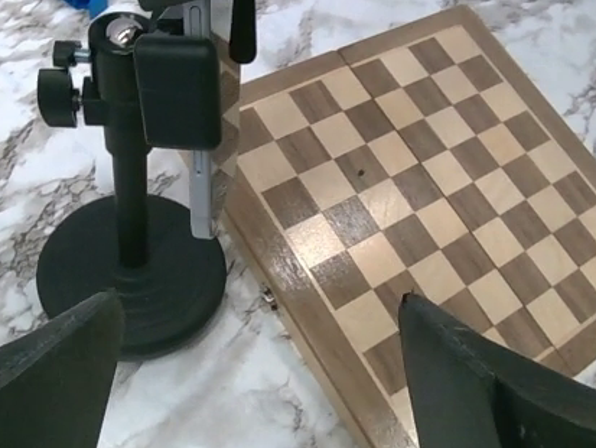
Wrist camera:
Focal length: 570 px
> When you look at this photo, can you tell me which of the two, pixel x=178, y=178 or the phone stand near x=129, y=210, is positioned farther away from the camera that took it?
pixel x=178, y=178
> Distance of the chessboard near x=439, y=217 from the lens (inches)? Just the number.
15.7
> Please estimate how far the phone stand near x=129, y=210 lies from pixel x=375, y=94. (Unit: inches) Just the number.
8.9
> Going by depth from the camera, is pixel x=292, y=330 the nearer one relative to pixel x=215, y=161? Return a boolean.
false
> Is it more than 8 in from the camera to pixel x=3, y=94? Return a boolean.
true
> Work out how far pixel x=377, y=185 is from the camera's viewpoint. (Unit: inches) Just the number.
15.7
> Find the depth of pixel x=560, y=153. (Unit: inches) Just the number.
17.7
